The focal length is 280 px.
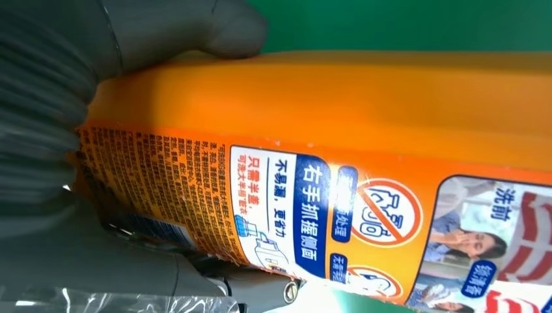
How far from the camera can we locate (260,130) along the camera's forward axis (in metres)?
0.085

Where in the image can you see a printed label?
(364, 215)

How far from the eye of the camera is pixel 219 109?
8.9 centimetres

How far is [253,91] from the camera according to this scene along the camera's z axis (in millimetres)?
87

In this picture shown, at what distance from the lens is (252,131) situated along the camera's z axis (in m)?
0.086

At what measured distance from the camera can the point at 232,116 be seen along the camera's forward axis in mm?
88

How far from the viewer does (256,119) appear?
0.282 ft
